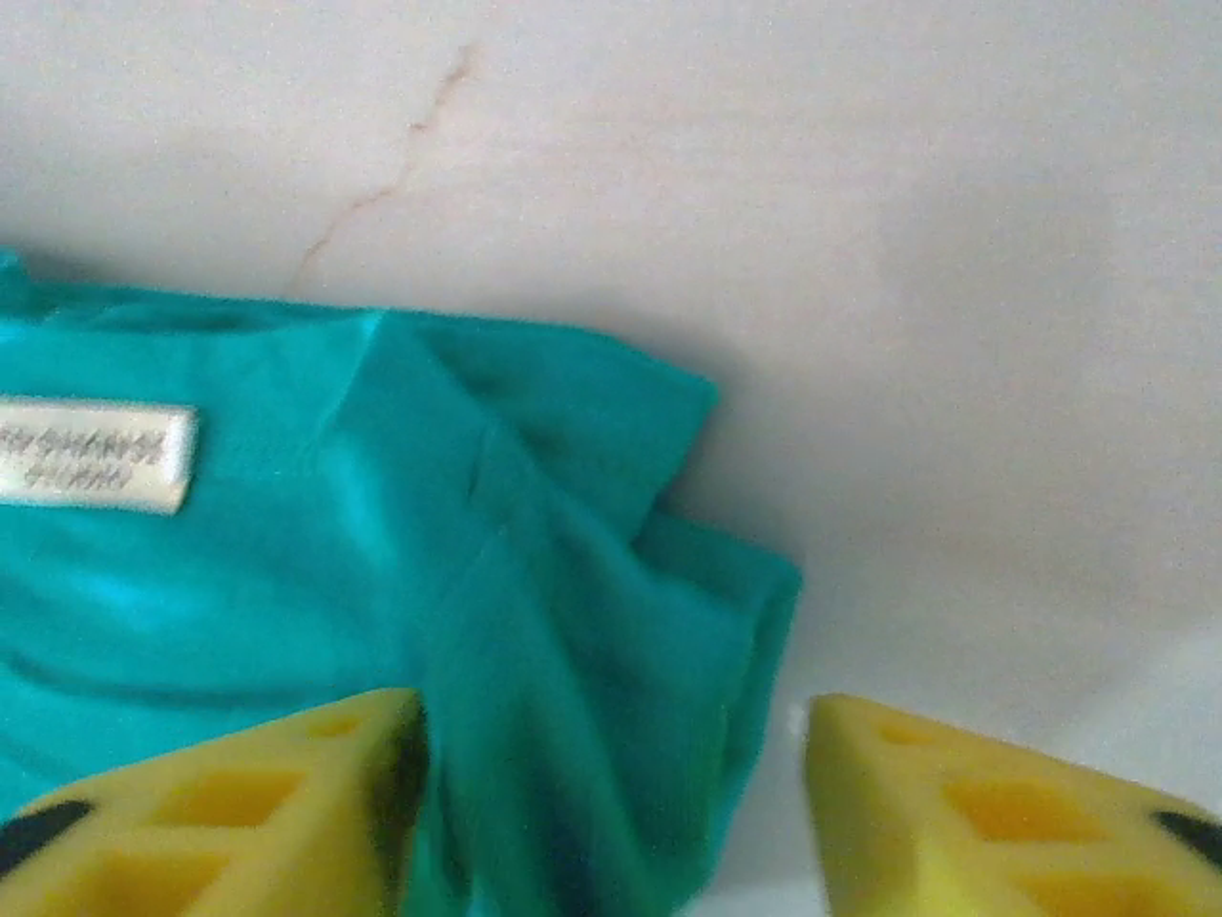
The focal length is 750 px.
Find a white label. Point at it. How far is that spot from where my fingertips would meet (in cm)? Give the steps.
Where the fingertips would meet: pixel (618, 726), depth: about 9.4 cm
White label: pixel (94, 455), depth: about 12.0 cm
Forward = object depth - fingertip depth = 12.0 - 9.4 = 2.6 cm
Right of the fingertips: about -8.4 cm
Down from the fingertips: about -3.4 cm
Straight-line distance = sqrt(forward^2 + right^2 + down^2) = sqrt(2.6^2 + (-8.4)^2 + (-3.4)^2) = 9.4 cm
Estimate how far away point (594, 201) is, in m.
0.119
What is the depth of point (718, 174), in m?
0.111
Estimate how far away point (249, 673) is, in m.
0.112
